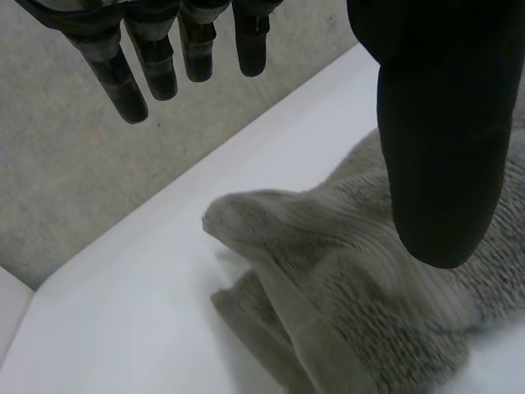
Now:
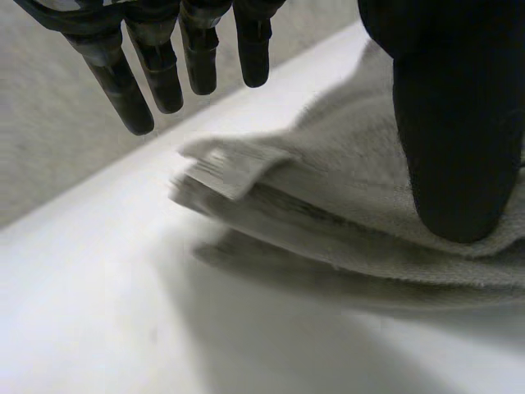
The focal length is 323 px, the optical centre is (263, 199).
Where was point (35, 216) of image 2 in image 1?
[174, 187]
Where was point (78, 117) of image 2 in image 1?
[203, 94]
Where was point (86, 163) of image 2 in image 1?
[210, 137]
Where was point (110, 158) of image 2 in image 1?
[229, 131]
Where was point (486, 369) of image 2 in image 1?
out of view
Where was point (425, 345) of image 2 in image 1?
out of view
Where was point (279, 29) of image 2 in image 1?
out of view
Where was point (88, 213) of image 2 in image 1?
[228, 180]
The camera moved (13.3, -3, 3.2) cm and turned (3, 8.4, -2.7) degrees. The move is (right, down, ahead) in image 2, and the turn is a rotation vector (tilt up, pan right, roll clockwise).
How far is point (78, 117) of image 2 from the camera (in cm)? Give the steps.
Same point in image 1: (203, 94)
Lens distortion: small
With the camera's turn undone = (203, 94) rotated by (-3, -8.4, 2.7) degrees = (159, 105)
Parallax in x = 159 - 78 = 81 px
Pixels from centre = 159 - 263 = -104 px
Depth = (focal length * move right - pixels from centre * move ahead) / parallax = (323 * 13.3 - (-104) * 3.2) / 81 = (4295.9 - (-332.8)) / 81 = 4628.7 / 81 = 57.1 cm
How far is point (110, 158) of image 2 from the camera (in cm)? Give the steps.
Same point in image 1: (229, 131)
Lens distortion: small
With the camera's turn undone = (229, 131) rotated by (-3, -8.4, 2.7) degrees = (184, 144)
Parallax in x = 184 - 110 = 74 px
Pixels from centre = 184 - 263 = -79 px
Depth = (focal length * move right - pixels from centre * move ahead) / parallax = (323 * 13.3 - (-79) * 3.2) / 74 = (4295.9 - (-252.8)) / 74 = 4548.7 / 74 = 61.5 cm
